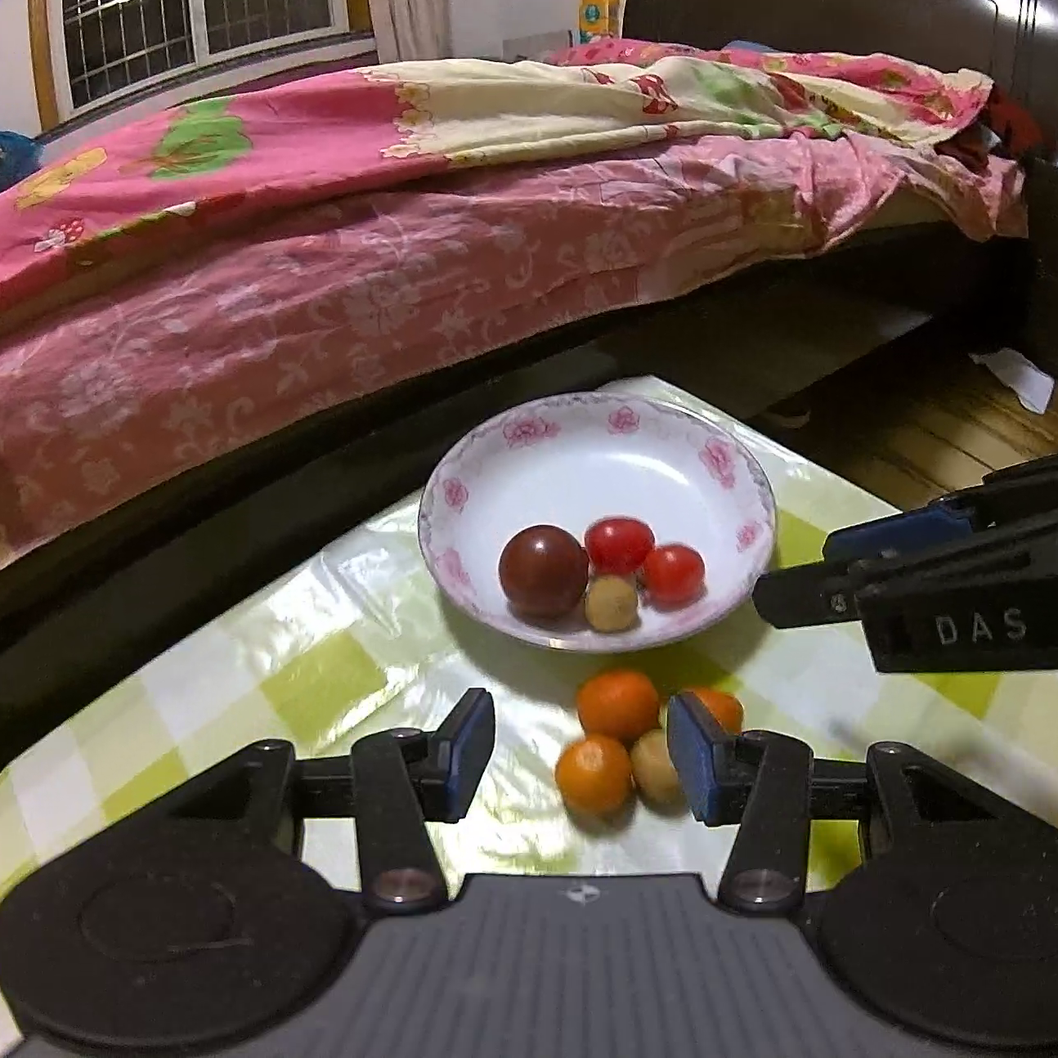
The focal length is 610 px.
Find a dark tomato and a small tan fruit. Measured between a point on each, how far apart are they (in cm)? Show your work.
Dark tomato: at (544, 571), depth ≈ 26.8 cm
Small tan fruit: at (610, 602), depth ≈ 26.7 cm
Difference across the image ≈ 3.2 cm
Depth difference = 26.8 - 26.7 = 0.1 cm
Straight-line distance = √(difference across the image² + depth difference²) = √(3.2² + 0.1²) = 3.2 cm
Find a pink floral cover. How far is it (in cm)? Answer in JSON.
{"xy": [413, 266], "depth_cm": 29.7}
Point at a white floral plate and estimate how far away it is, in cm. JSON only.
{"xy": [692, 461], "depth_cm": 34.4}
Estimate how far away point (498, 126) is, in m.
0.33
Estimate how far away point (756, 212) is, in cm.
42.6
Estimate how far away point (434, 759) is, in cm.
10.8
